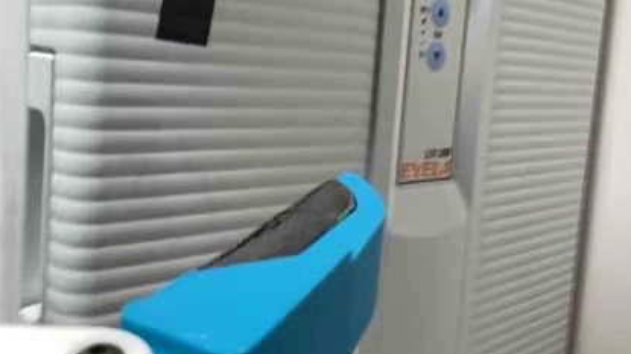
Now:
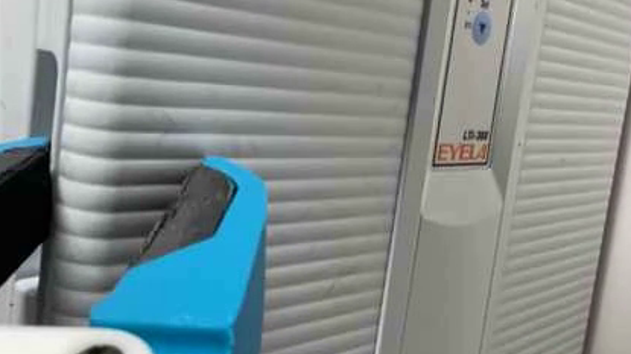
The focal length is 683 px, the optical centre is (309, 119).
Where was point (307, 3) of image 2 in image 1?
[265, 51]
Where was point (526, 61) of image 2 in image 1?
[483, 81]
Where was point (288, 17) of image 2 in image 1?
[247, 65]
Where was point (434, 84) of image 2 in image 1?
[391, 111]
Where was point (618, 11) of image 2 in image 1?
[575, 26]
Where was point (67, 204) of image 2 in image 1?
[58, 242]
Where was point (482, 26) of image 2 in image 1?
[437, 54]
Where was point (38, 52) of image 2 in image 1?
[29, 109]
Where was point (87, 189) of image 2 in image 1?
[74, 228]
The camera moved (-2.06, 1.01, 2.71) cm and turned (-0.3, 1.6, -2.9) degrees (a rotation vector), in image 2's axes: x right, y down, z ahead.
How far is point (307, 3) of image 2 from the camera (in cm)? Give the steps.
Match in image 1: (265, 51)
Lens distortion: small
Without the rotation = (265, 51) rotated by (0.3, -1.6, 2.9) degrees = (249, 45)
Shift in x = 249 - 307 = -58 px
Pixels from centre = 249 - 309 = -60 px
Depth = (focal length · move right - pixels from centre · move ahead) / shift = (683 · (-2.06) - (-60) · 2.71) / (-58) = (-1406.98 - (-162.6)) / (-58) = -1244.38 / (-58) = 21.5 cm
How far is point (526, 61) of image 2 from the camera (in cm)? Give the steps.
Match in image 1: (483, 81)
Lens distortion: small
Without the rotation = (483, 81) rotated by (0.3, -1.6, 2.9) degrees = (465, 86)
Shift in x = 465 - 526 = -61 px
Pixels from centre = 465 - 309 = 156 px
Depth = (focal length · move right - pixels from centre · move ahead) / shift = (683 · (-2.06) - 156 · 2.71) / (-61) = (-1406.98 - 422.76) / (-61) = -1829.74 / (-61) = 30.0 cm
